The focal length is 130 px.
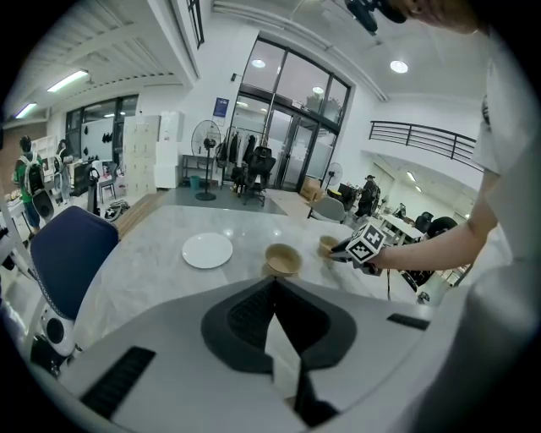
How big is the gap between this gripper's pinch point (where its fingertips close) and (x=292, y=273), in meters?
0.25

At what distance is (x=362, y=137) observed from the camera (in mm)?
3792

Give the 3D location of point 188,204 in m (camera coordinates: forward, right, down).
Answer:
(2.009, -1.494, -0.211)

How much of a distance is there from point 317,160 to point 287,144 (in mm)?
1229

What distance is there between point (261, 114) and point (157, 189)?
3.22 m

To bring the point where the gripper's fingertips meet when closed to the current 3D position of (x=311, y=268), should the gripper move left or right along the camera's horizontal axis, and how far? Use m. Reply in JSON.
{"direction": "right", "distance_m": 0.126}

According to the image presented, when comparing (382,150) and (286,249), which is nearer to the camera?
(286,249)

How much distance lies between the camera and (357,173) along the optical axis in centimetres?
445.6

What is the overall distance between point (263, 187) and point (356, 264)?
2.32 metres

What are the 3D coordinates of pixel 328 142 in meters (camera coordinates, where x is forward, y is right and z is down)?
(3.873, 1.921, -2.558)

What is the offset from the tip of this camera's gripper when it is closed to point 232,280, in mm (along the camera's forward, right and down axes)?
(200, -114, 117)

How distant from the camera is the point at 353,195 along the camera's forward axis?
4.02m

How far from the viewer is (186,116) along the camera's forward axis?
214.0cm

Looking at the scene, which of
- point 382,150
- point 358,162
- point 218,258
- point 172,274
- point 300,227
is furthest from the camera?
point 358,162

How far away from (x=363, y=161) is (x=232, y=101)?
5.01 metres

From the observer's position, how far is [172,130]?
1.96 metres

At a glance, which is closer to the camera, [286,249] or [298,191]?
[286,249]

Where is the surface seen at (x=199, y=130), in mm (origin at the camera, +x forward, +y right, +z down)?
(2369, -1691, -1963)

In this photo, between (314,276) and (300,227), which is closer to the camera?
(314,276)

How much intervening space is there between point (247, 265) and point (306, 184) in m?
4.03

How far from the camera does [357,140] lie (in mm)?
3797

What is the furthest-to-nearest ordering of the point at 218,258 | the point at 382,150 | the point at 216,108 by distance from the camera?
1. the point at 382,150
2. the point at 216,108
3. the point at 218,258

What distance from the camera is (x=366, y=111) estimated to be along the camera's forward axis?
331.4cm

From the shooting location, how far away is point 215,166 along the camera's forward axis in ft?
9.65

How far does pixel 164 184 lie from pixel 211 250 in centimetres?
305.7

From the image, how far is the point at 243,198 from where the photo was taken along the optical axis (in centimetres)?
280.0

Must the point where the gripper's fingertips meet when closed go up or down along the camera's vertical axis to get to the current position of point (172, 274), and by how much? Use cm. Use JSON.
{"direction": "down", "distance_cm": 9.8}
